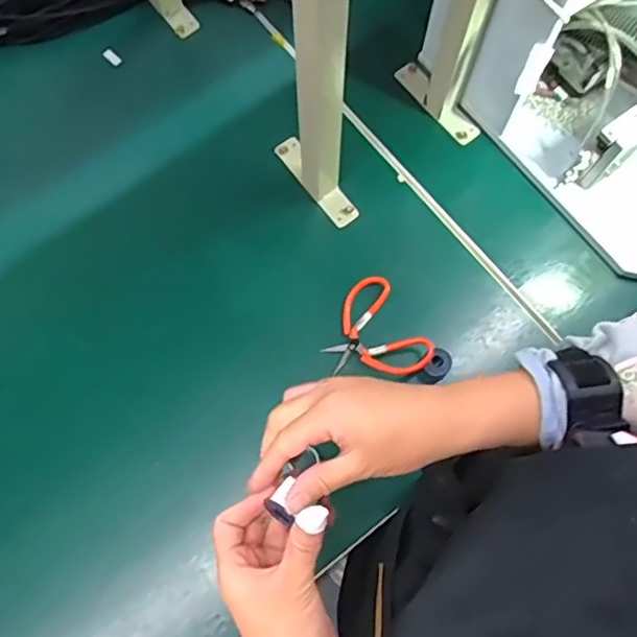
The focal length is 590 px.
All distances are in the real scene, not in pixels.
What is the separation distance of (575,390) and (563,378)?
1.0cm

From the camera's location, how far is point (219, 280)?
0.706m

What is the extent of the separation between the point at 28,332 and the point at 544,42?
613 mm

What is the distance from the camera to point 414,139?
0.703 metres

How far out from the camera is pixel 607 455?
27.6 cm

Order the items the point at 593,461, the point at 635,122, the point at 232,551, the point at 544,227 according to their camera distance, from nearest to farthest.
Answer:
1. the point at 593,461
2. the point at 232,551
3. the point at 635,122
4. the point at 544,227

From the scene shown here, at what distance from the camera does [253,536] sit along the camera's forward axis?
39.3 cm

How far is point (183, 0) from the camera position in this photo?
74.1cm

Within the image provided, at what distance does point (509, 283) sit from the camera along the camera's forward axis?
2.131 ft

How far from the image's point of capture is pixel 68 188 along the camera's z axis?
0.702 metres

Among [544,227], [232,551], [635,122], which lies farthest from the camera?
[544,227]

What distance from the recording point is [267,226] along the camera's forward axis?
695 mm

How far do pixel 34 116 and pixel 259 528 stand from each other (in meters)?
0.593

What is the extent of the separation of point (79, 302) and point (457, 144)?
0.480 m

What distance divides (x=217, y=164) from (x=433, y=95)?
264mm

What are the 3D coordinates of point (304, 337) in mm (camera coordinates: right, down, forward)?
(-17, 23, 700)

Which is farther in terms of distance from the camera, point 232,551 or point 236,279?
point 236,279

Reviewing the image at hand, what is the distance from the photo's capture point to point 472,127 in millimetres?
710

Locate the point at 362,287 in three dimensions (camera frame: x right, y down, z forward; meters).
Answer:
(0.048, -0.033, 0.640)

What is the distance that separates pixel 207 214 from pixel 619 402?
493mm

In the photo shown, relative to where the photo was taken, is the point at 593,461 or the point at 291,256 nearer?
the point at 593,461

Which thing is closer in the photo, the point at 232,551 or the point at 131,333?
the point at 232,551

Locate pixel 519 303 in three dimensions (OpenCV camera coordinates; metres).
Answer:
(0.220, -0.017, 0.650)
